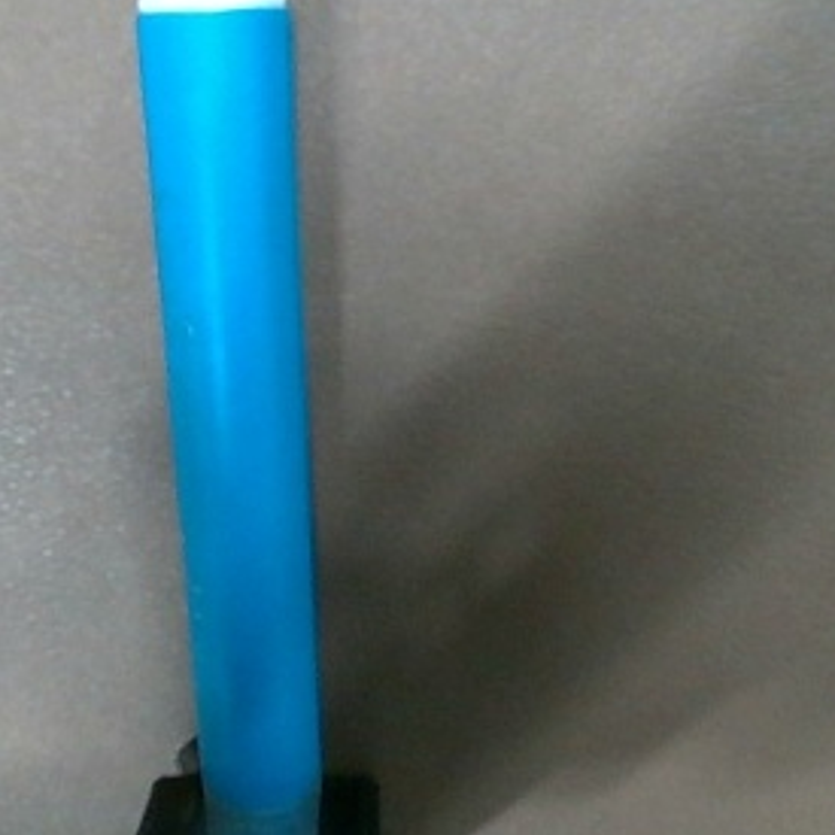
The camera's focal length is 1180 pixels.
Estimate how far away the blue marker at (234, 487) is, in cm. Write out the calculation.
Physical size ≈ 1.4 cm
Edges: (178, 490), (312, 484)
Size in the image = √((312 − 178)² + (490 − 484)²) = 134 px
Distance from the camera = focal length × physical size / size in the image = 1180 × 1.4 / 134 = 12.3 cm
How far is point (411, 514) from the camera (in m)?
0.141
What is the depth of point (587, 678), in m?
0.145
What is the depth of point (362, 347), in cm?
13.5
